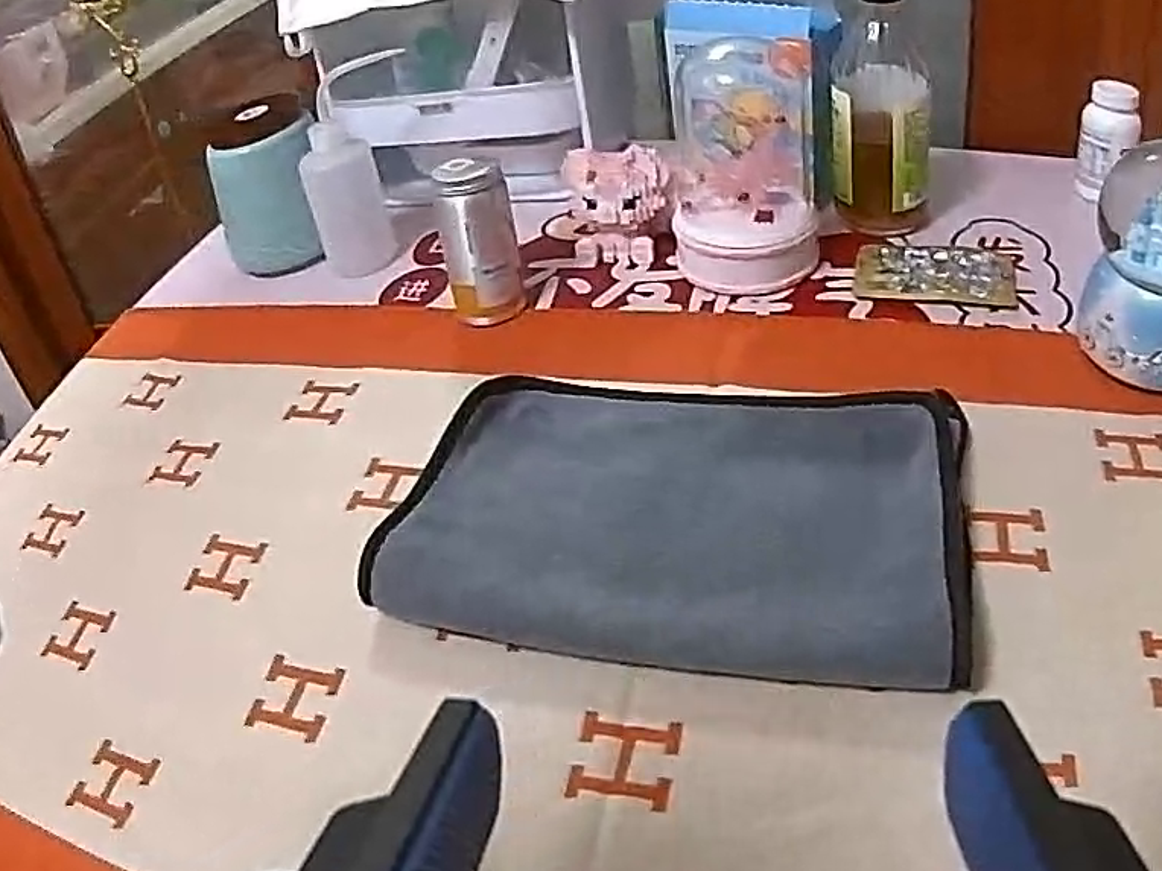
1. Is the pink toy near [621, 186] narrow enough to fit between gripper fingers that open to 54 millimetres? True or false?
False.
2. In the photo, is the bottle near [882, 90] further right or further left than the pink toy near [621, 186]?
right
